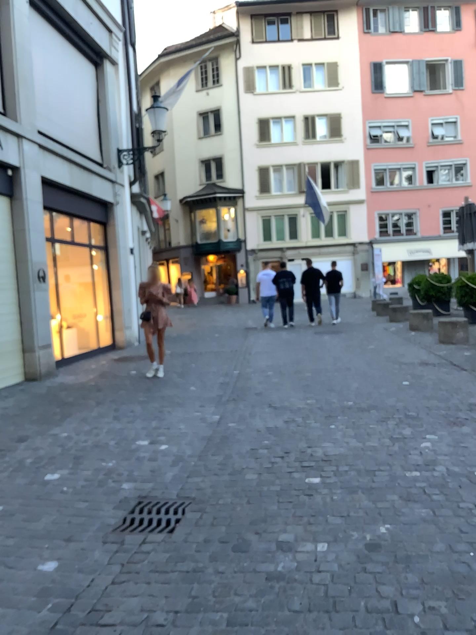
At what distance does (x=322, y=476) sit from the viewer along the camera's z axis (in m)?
3.53

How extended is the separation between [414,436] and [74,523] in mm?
2607

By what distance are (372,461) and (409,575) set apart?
57.2 inches

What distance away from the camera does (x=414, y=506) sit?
9.81ft

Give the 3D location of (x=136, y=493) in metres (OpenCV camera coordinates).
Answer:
(-0.66, 1.20, 3.49)

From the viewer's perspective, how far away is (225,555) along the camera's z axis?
2588 mm

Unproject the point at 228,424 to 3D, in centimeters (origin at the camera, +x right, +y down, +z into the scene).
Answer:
(-8, 105, 492)

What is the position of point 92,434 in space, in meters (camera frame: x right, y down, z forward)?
(-1.32, 1.12, 4.84)

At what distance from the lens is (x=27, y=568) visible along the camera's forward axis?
2.61m

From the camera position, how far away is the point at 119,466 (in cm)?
401

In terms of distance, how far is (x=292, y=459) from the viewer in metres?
3.91

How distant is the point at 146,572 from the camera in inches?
98.2

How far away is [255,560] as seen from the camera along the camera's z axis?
2.51 m

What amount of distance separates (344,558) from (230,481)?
4.05 ft

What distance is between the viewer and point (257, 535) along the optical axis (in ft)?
9.07
